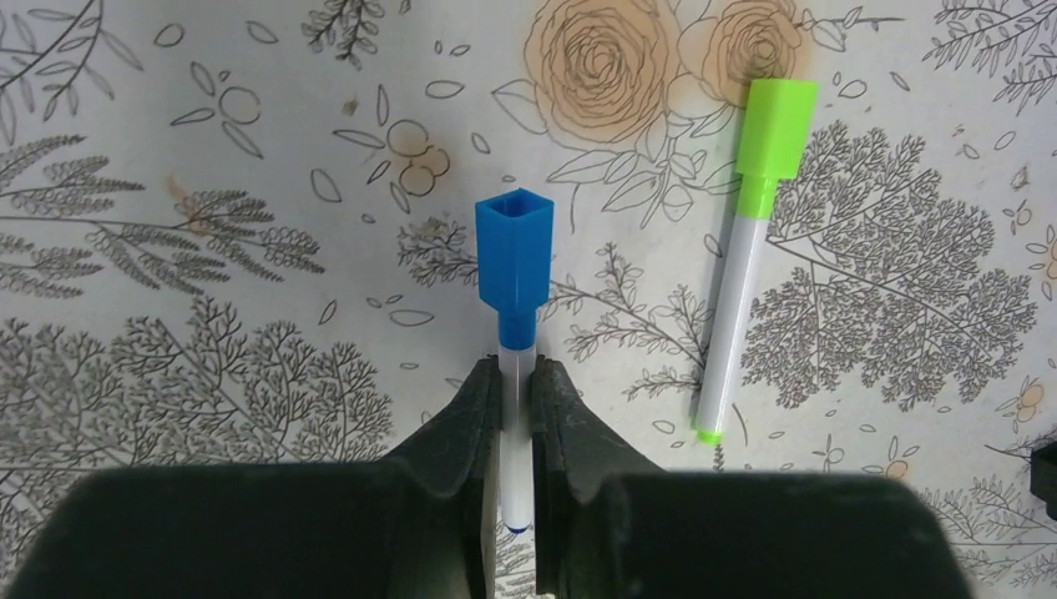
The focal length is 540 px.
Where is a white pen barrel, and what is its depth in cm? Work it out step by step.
Location: (721, 381)
Opposite edges: (711, 434), (750, 218)
Apparent size = √((750 − 711)² + (434 − 218)²) = 219 px
True size ≈ 6.7 cm
Depth = focal length × true size ÷ apparent size = 540 × 6.7 ÷ 219 = 16.5 cm
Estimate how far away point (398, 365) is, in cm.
14.6
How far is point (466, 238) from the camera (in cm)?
13.8
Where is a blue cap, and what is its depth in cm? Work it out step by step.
Location: (515, 215)
Opposite edges: (514, 191), (514, 350)
Apparent size = 350 − 191 = 159 px
True size ≈ 3.6 cm
Depth = focal length × true size ÷ apparent size = 540 × 3.6 ÷ 159 = 12.2 cm
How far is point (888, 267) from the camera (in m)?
0.17
